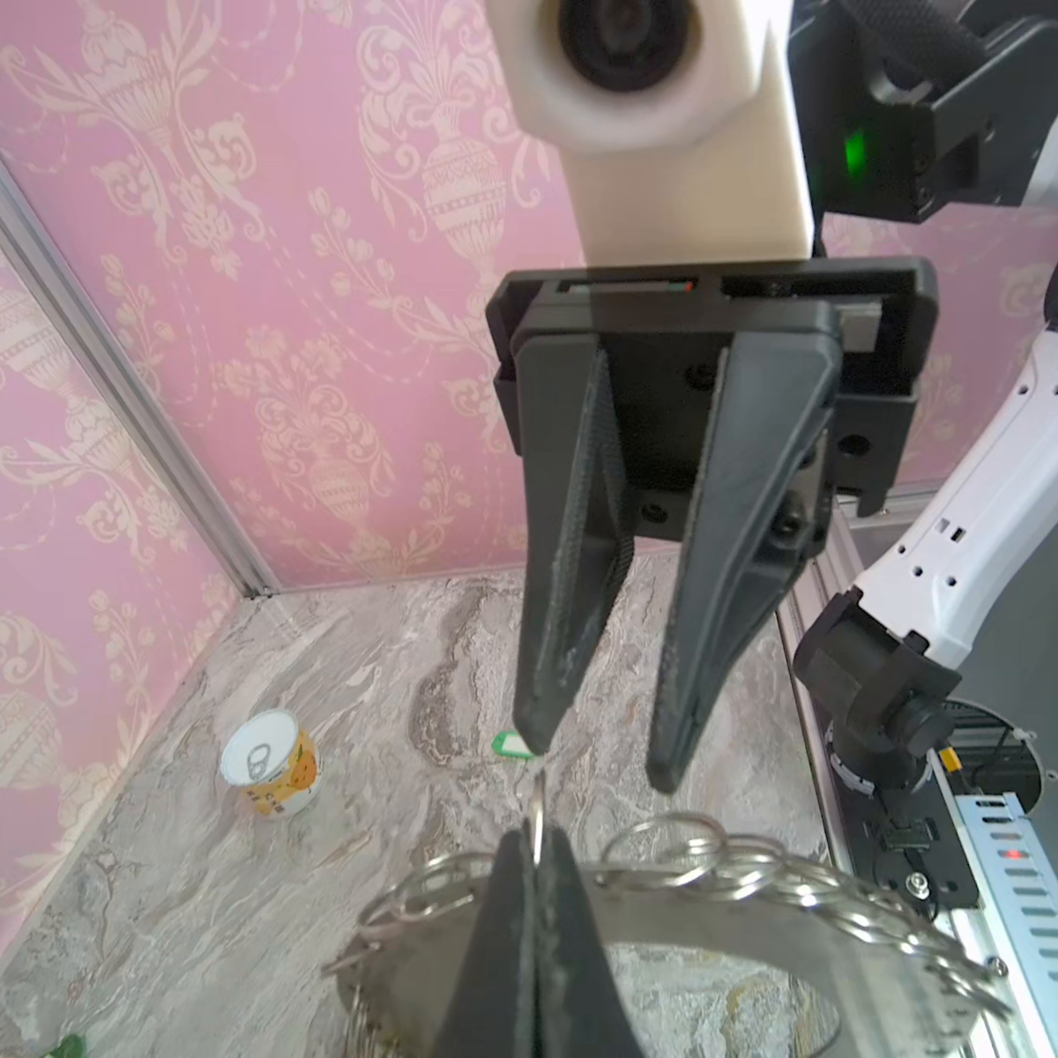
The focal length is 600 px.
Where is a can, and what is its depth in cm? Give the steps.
Location: (271, 765)
Opposite edges: (238, 728), (312, 799)
Size in pixels = sqrt((312 - 238)**2 + (799 - 728)**2) = 103 px
Physical size ~ 9.6 cm
Distance from the camera = focal length * physical size / size in pixels = 600 * 9.6 / 103 = 55.9 cm
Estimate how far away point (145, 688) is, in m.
0.726
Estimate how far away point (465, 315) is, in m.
0.634
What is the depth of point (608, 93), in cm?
9.1
